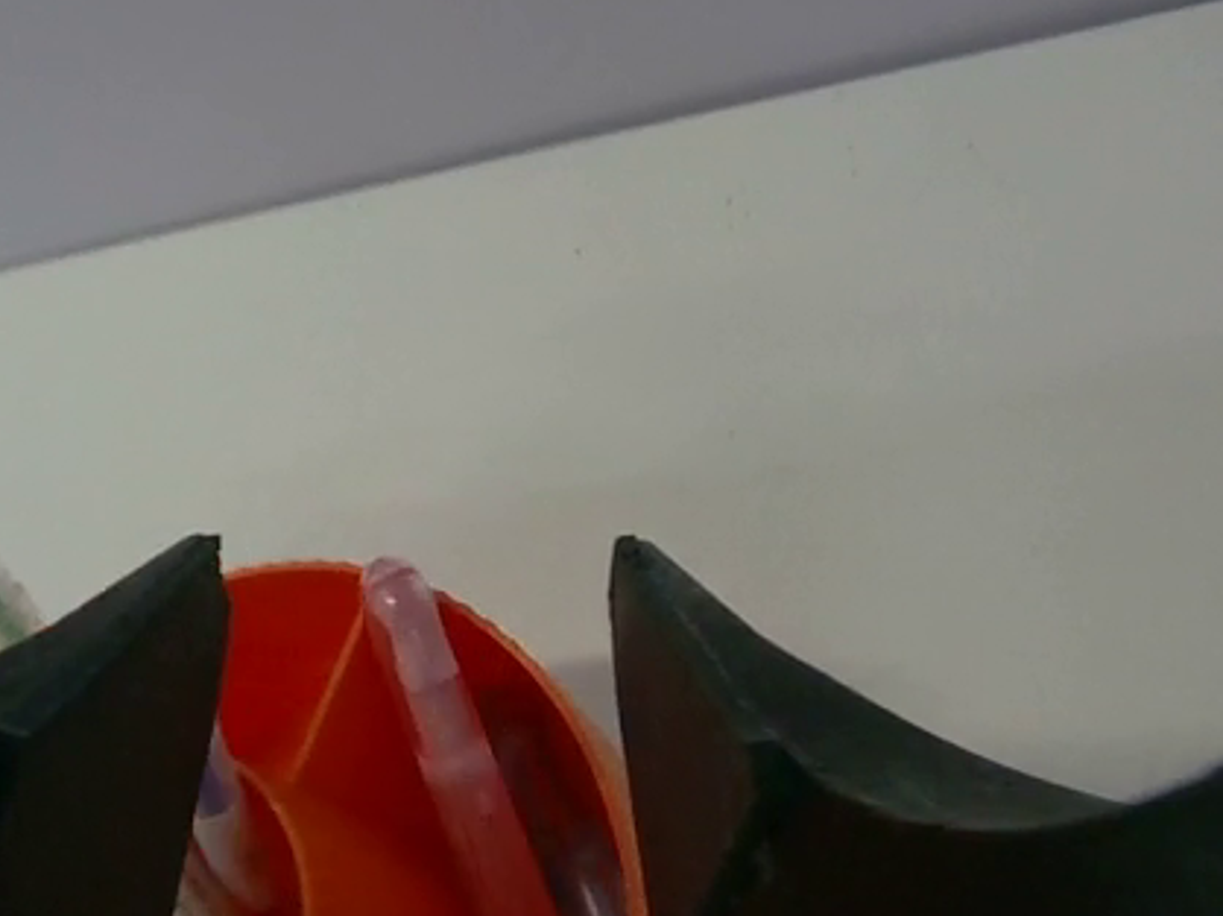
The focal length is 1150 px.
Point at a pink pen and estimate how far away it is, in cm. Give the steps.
Pixel: (463, 776)
Endpoints: (427, 781), (493, 756)
Span in pixels = √((493 − 427)² + (781 − 756)²) = 71 px
True span ≈ 1.2 cm
Distance = focal length × true span ÷ span in pixels = 1150 × 1.2 ÷ 71 = 19.4 cm
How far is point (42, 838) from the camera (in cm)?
8.6
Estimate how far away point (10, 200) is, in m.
0.44
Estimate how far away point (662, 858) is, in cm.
11.1
